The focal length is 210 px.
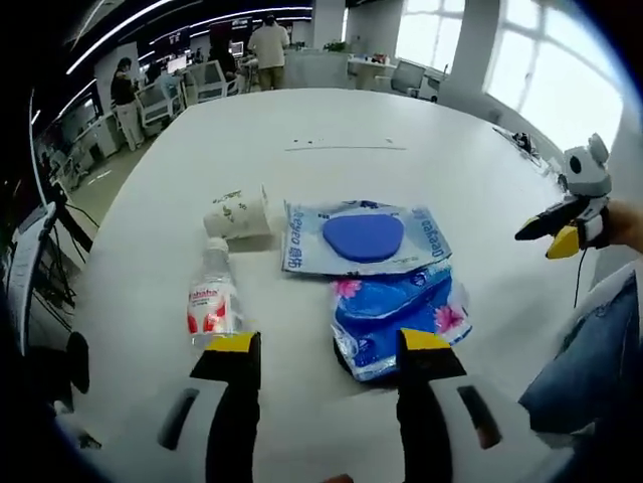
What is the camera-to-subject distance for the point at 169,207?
0.981ft

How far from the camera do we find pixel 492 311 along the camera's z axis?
0.227 metres

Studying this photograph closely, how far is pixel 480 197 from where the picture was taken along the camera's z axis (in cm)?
38.6

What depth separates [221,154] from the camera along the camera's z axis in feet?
1.321

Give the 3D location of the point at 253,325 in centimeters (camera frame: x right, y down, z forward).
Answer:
(-8.1, 9.3, 20.6)

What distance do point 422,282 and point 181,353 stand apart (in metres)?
0.295

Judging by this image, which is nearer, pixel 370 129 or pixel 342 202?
pixel 342 202

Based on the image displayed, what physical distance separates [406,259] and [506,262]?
231 mm

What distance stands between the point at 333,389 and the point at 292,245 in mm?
170

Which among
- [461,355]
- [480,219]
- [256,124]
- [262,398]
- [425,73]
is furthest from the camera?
[425,73]

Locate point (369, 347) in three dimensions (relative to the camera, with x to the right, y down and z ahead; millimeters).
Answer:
(35, 95, 166)

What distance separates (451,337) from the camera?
165 millimetres

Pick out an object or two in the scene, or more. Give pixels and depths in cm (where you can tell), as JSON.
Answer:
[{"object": "paper cup", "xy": [237, 213], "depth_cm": 22.8}, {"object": "clear water bottle", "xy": [213, 292]}, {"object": "white table", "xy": [352, 121], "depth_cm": 54.5}, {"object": "bright blue flowered tissue pack", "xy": [400, 317], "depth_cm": 18.2}, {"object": "thin ruler-like strip", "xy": [347, 144], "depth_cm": 44.8}]

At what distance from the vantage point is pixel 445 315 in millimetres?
181

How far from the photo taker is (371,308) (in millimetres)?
201

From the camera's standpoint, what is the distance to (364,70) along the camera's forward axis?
270.6 cm

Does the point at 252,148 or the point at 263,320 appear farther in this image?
the point at 252,148

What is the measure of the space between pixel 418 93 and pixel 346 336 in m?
3.107
